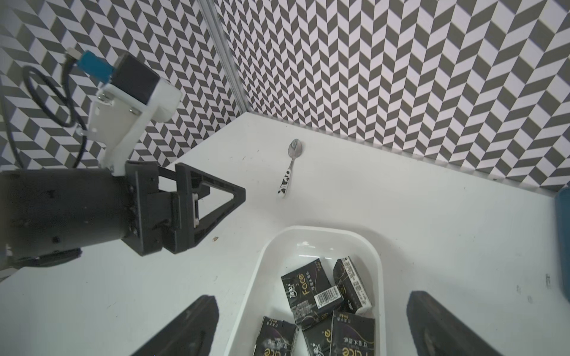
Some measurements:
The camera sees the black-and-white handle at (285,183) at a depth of 44.3 cm.
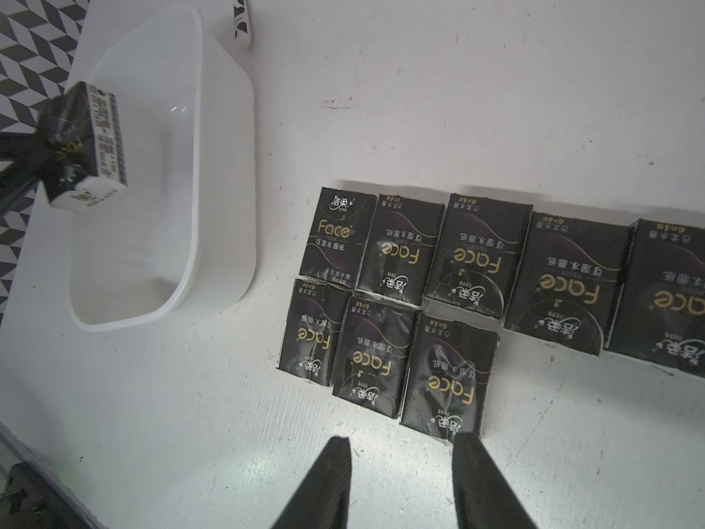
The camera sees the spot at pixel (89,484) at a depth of 32.1 cm.
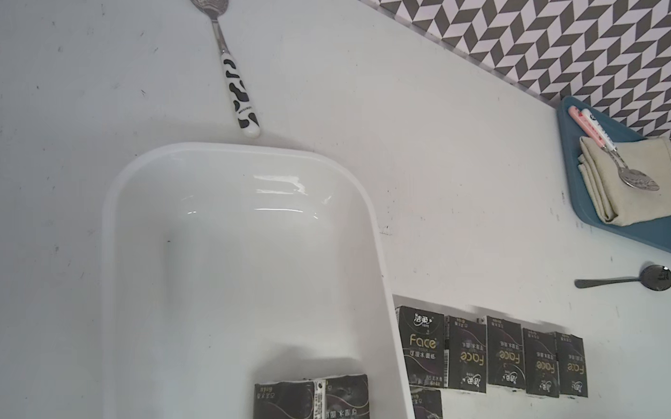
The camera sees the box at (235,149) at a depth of 23.5 cm.
